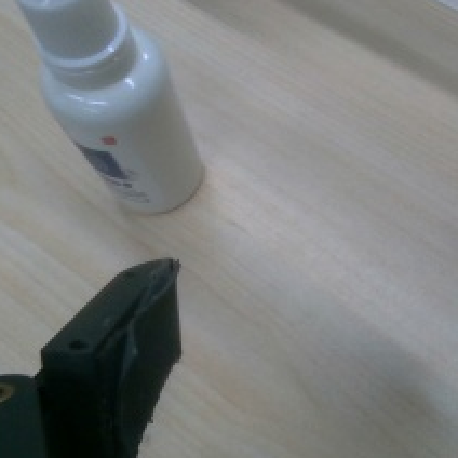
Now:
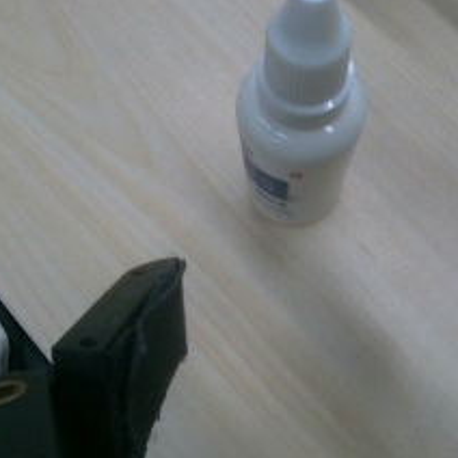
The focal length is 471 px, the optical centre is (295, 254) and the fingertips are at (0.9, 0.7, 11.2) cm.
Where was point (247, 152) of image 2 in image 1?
[68, 131]
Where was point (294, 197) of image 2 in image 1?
[131, 172]
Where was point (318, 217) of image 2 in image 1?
[182, 200]
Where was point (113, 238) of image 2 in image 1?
out of view
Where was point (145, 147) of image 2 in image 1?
[10, 167]
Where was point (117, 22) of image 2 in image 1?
out of view
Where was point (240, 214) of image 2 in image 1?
[107, 213]
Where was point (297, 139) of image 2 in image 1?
[97, 99]
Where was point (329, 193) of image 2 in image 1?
[179, 169]
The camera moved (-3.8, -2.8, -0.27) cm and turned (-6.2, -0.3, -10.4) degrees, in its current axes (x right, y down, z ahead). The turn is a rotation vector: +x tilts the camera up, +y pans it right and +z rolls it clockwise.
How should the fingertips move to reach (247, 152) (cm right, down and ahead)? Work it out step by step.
Match in image 1: (68, 131)
Lens distortion: small
With the camera's turn undone = (68, 131) rotated by (6.2, 0.3, 10.4) degrees = (94, 34)
Disparity in x = 94 - 247 = -153 px
Pixels from centre = 94 - 295 = -201 px
Depth = (focal length · move right - pixels from centre · move ahead) / disparity = (471 · (-3.8) - (-201) · (-0.27)) / (-153) = (-1789.8 - 54.27) / (-153) = -1844.07 / (-153) = 12.1 cm
Right of the camera = (x - centre x) · depth / focal length = (247 - 295) · 12.1 / 471 = -1.2 cm
Down from the camera = (y - centre y) · depth / focal length = (152 - 254) · 12.1 / 471 = -2.6 cm
Offset = (right, down, depth) - fingertips = (-1.2, -2.6, 12.1) - (0.9, 0.7, 11.2) = (-2.1, -3.3, 0.9) cm
Between the fingers? no
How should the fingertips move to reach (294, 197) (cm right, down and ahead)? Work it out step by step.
Match in image 1: (131, 172)
Lens distortion: small
With the camera's turn undone = (131, 172) rotated by (6.2, 0.3, 10.4) degrees = (152, 90)
Disparity in x = 152 - 294 = -142 px
Pixels from centre = 152 - 295 = -143 px
Depth = (focal length · move right - pixels from centre · move ahead) / disparity = (471 · (-3.8) - (-143) · (-0.27)) / (-142) = (-1789.8 - 38.61) / (-142) = -1828.41 / (-142) = 12.9 cm
Right of the camera = (x - centre x) · depth / focal length = (294 - 295) · 12.9 / 471 = 0.0 cm
Down from the camera = (y - centre y) · depth / focal length = (197 - 254) · 12.9 / 471 = -1.6 cm
Offset = (right, down, depth) - fingertips = (0.0, -1.6, 12.9) - (0.9, 0.7, 11.2) = (-0.9, -2.3, 1.7) cm
Between the fingers? no
